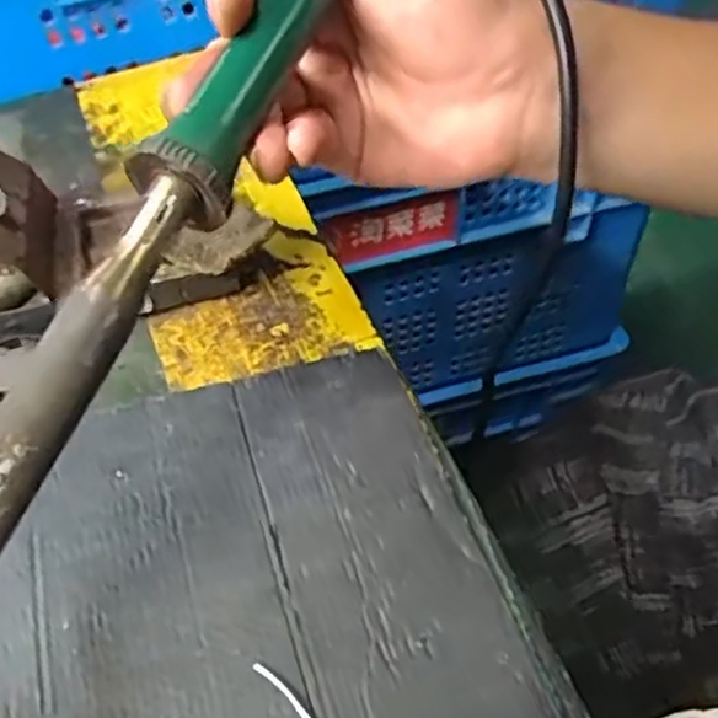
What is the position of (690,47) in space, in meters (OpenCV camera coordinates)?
(0.121, -0.114, 0.327)

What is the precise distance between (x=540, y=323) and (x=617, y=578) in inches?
19.58

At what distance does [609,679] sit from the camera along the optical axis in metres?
0.402

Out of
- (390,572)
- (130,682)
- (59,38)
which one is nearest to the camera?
(130,682)

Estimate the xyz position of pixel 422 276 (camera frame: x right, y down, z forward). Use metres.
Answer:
(0.057, -0.075, 0.778)

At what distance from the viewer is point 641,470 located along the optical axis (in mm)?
422

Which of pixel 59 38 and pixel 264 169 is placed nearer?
pixel 264 169

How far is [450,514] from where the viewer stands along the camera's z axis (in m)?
0.284

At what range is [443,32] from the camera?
277 millimetres

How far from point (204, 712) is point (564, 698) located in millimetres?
107

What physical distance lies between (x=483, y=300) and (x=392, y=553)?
0.583 m

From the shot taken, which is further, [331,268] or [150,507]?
[331,268]

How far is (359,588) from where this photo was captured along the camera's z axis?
0.871ft

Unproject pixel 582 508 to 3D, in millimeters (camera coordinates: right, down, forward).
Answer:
(114, 78, 432)

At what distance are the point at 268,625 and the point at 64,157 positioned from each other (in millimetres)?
313

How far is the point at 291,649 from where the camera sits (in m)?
0.252

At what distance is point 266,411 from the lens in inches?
12.55

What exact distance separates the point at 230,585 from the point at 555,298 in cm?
65.7

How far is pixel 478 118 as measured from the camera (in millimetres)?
299

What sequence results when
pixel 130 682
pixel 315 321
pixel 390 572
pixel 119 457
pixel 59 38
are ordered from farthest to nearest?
pixel 59 38
pixel 315 321
pixel 119 457
pixel 390 572
pixel 130 682

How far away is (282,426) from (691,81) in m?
0.198

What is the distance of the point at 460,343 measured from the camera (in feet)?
2.830
